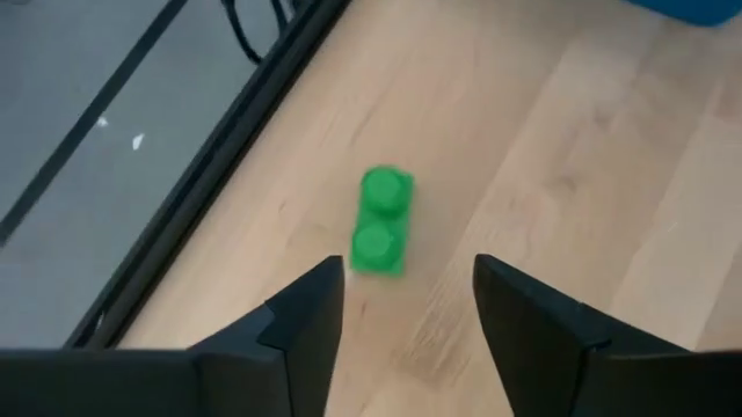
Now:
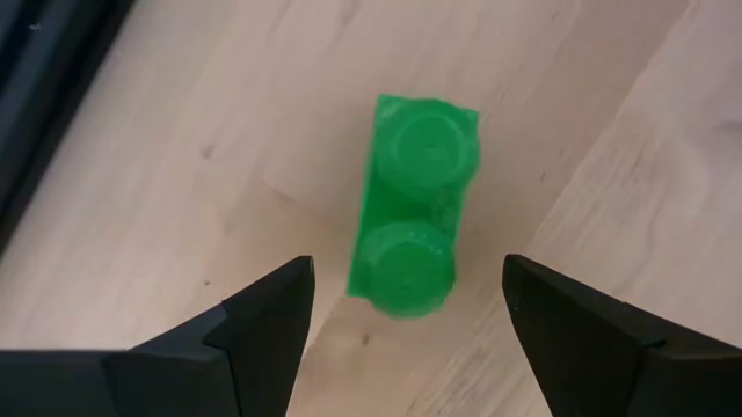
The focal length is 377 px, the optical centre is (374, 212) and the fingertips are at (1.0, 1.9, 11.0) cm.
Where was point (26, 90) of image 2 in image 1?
[207, 179]
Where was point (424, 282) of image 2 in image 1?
[385, 253]
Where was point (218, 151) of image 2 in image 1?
[286, 206]
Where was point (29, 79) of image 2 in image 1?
[210, 174]
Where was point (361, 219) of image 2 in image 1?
[355, 229]
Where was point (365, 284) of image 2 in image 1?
[358, 259]
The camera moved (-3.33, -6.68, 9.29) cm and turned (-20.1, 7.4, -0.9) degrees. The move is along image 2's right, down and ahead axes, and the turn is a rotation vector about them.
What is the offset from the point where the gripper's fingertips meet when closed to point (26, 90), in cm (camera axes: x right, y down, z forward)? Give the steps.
Match in image 1: (207, 179)
Lens distortion: small
Corrected for the turn = (207, 179) rotated by (20.1, -7.4, 0.9) degrees = (124, 23)
Parallax in x = 124 - 26 = 98 px
Pixels from centre = 124 - 374 = -250 px
Depth = (focal length * move right - pixels from centre * move ahead) / parallax = (377 * (-3.33) - (-250) * 9.29) / 98 = (-1255.41 - (-2322.5)) / 98 = 1067.09 / 98 = 10.9 cm
Right of the camera = (x - centre x) * depth / focal length = (26 - 374) * 10.9 / 377 = -10.1 cm
Down from the camera = (y - centre y) * depth / focal length = (90 - 212) * 10.9 / 377 = -3.5 cm
From the fingertips = (right, down, depth) - fingertips = (-10.1, -3.5, 10.9) - (1.0, 1.9, 11.0) = (-11.1, -5.4, -0.1) cm
Would the fingertips close on that exact spot? no
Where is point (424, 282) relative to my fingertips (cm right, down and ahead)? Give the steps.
Match in image 1: (385, 253)
Lens distortion: small
Corrected for the turn = (385, 253) rotated by (20.1, -7.4, 0.9) degrees = (336, 118)
Parallax in y = 118 - 282 = -164 px
Pixels from centre = 118 - 212 = -94 px
Depth = (focal length * move down - pixels from centre * move ahead) / parallax = (377 * (-6.68) - (-94) * 9.29) / (-164) = (-2518.36 - (-873.26)) / (-164) = -1645.1 / (-164) = 10.0 cm
Right of the camera = (x - centre x) * depth / focal length = (424 - 374) * 10.0 / 377 = 1.3 cm
Down from the camera = (y - centre y) * depth / focal length = (282 - 212) * 10.0 / 377 = 1.9 cm
From the fingertips = (right, down, depth) - fingertips = (1.3, 1.9, 10.0) - (1.0, 1.9, 11.0) = (0.3, 0.0, -1.0) cm
Would the fingertips close on that exact spot? yes
